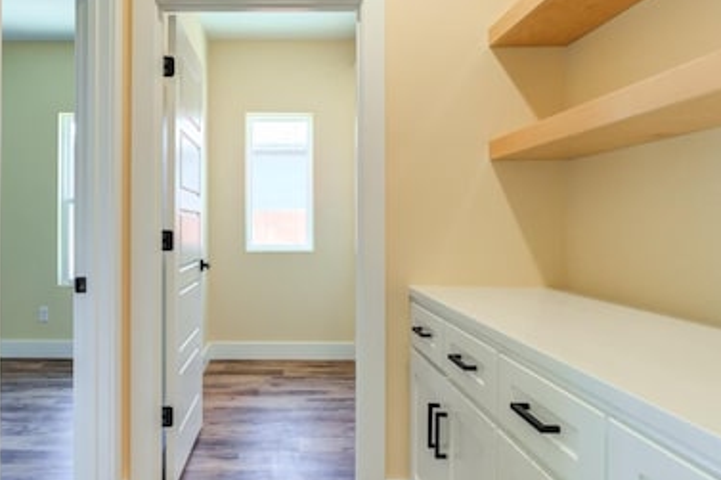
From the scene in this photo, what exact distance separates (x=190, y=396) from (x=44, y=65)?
3.36 m

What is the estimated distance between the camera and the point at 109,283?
6.24 feet

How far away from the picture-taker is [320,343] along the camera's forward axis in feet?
15.2

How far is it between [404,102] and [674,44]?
89 cm

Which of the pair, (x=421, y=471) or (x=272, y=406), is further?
(x=272, y=406)

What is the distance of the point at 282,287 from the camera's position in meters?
4.62

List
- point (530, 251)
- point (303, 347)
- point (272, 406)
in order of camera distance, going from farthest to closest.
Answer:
point (303, 347) → point (272, 406) → point (530, 251)

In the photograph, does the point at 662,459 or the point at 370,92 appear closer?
the point at 662,459

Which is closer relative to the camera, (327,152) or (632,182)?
(632,182)

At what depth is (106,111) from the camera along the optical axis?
1879 millimetres

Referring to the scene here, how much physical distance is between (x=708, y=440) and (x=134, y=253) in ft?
6.07

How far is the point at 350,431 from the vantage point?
3.10 meters

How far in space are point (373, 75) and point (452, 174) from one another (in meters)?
0.50

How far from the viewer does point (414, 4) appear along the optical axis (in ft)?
7.25

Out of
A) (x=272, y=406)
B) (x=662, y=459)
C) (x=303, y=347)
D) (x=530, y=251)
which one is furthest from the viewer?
(x=303, y=347)

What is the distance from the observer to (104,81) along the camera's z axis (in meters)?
1.88

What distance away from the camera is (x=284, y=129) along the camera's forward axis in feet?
15.1

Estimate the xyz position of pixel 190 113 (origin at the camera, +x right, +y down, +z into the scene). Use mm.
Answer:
(-850, -627, 2657)

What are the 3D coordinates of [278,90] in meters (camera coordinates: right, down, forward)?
(-0.70, -1.24, 4.54)

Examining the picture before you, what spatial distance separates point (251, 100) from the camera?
4521 millimetres

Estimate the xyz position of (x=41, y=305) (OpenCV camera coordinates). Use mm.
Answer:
(-2705, 551, 4436)

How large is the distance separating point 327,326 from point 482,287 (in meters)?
2.57

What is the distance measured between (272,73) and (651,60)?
3.26 meters
